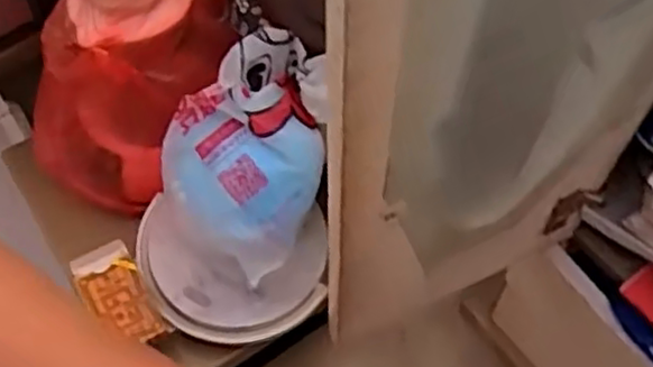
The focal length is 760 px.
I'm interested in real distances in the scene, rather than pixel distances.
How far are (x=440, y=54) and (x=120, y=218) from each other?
21.42 inches

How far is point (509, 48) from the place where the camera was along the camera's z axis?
0.349 meters

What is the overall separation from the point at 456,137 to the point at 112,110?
0.403 metres

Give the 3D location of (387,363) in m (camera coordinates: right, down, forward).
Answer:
(0.068, 0.205, 0.896)

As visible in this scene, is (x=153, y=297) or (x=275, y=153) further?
(x=153, y=297)

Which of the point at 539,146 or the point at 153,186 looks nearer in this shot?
the point at 539,146

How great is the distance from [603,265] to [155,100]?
0.401m

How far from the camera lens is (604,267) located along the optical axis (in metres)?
0.639

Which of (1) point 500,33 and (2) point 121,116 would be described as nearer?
(1) point 500,33

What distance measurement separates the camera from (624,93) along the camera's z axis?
1.479 ft

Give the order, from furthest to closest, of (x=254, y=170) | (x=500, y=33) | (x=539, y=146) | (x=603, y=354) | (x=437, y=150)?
(x=603, y=354) → (x=254, y=170) → (x=539, y=146) → (x=437, y=150) → (x=500, y=33)

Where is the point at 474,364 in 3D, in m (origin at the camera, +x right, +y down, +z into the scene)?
(0.161, 0.200, 0.879)

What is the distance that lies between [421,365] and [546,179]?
1.461 ft

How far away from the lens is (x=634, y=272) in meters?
0.626

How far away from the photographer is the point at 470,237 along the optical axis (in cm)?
51.2

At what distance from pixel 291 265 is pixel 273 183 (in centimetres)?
12.7

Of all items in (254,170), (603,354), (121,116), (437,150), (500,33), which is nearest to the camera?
(500,33)

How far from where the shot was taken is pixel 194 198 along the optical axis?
627mm

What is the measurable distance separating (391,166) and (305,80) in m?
0.245

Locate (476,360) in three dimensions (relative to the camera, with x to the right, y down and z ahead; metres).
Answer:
(0.163, 0.196, 0.877)

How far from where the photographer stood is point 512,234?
555 mm

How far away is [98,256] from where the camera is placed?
2.409 feet

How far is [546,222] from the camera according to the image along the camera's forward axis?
58.1 centimetres
